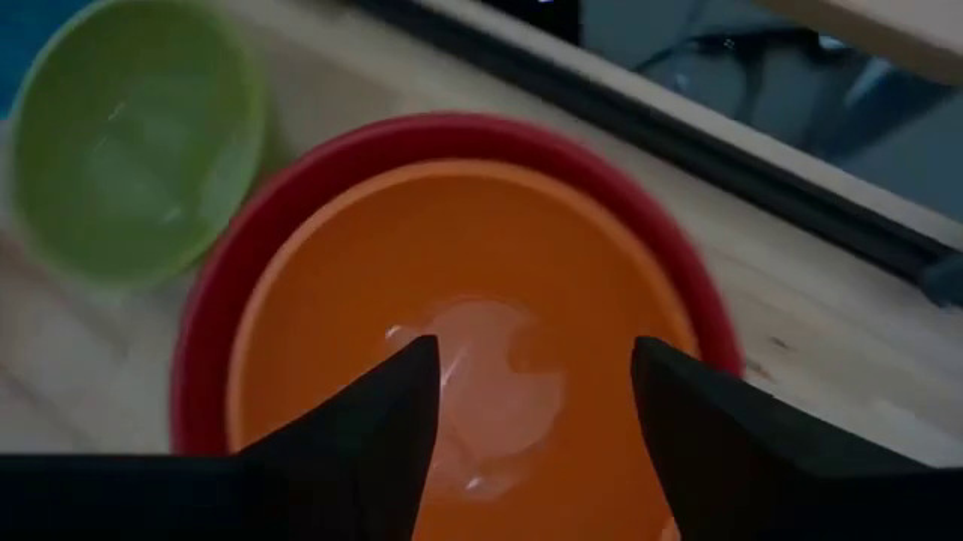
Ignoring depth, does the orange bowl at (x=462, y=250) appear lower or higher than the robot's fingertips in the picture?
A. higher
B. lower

A

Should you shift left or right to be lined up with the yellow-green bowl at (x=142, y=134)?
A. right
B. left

B

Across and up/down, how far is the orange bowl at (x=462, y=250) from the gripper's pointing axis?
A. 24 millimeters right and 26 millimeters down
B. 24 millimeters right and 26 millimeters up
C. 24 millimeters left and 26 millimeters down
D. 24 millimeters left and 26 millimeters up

C

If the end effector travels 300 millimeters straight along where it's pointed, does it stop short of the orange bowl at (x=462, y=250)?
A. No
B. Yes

A

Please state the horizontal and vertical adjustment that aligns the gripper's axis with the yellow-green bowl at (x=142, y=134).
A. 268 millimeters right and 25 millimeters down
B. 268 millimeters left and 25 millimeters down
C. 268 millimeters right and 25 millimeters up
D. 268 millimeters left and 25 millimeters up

D

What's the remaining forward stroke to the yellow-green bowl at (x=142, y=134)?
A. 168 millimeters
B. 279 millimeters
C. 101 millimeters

B

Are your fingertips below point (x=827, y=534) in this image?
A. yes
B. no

B

